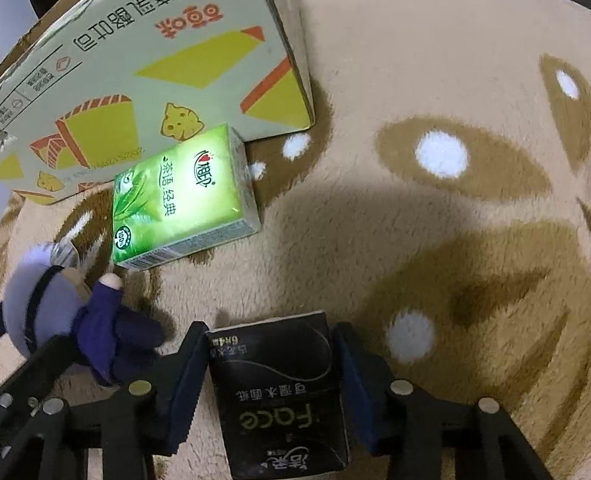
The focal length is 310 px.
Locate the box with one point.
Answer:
(148,62)

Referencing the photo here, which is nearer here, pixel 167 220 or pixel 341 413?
pixel 341 413

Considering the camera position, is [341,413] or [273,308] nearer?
[341,413]

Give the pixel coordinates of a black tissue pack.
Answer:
(282, 393)

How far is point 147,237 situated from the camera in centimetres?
12.8

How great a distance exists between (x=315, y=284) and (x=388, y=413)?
0.224 ft

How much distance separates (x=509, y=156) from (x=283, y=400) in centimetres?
15.0

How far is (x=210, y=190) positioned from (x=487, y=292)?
12.5 cm

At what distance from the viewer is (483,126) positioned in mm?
130

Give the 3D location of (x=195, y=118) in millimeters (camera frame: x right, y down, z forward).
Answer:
(-48, -61, 136)

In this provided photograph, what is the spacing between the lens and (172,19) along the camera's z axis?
0.268 ft

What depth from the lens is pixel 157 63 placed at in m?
0.100

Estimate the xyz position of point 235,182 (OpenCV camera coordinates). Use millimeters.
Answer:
(-25, -25, 127)

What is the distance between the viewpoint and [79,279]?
0.125 meters

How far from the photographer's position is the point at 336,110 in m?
0.155

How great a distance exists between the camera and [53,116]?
11.1cm

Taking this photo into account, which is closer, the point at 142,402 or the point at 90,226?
the point at 142,402

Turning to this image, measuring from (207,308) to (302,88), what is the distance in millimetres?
112

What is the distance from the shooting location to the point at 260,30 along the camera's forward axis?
3.70 inches
